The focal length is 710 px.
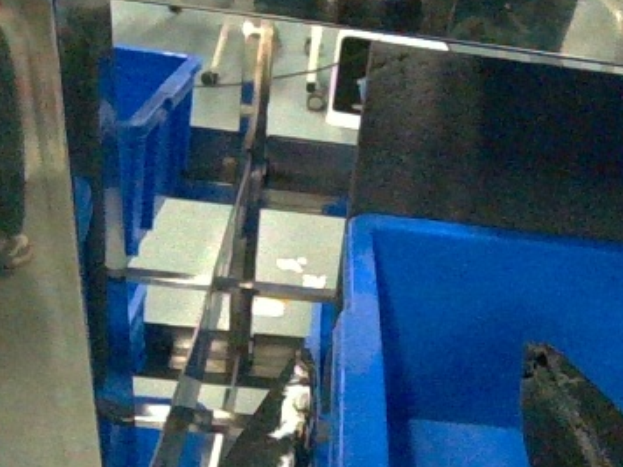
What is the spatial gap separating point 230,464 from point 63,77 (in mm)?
102

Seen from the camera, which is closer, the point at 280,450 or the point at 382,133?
the point at 280,450

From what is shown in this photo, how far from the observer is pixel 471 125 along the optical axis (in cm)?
45.7

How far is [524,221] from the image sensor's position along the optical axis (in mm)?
483

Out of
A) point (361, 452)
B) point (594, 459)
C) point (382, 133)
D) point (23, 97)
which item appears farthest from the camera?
point (382, 133)

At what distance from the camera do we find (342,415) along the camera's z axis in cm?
31.7

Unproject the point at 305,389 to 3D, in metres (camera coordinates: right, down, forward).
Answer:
(-0.001, 0.019, 0.087)

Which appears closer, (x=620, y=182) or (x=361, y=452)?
(x=361, y=452)

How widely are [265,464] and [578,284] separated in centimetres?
45.1

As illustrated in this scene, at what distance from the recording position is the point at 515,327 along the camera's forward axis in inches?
19.77

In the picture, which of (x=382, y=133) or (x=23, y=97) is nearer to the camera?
(x=23, y=97)

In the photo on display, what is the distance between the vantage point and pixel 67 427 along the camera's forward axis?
0.693 feet

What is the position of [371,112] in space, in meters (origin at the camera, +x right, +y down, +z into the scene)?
(0.039, -0.079, 0.458)

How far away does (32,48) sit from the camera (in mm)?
142

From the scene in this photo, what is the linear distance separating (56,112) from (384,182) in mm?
341

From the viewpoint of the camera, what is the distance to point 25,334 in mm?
191

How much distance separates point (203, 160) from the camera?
967 millimetres

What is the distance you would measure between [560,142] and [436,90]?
0.299ft

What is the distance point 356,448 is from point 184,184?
0.703m

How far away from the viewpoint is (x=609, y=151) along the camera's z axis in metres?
0.458

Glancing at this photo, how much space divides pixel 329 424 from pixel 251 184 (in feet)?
2.225

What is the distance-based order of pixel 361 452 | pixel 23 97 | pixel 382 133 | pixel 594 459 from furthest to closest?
pixel 382 133 → pixel 361 452 → pixel 23 97 → pixel 594 459

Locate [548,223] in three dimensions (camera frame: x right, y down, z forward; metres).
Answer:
(0.165, -0.007, 0.483)
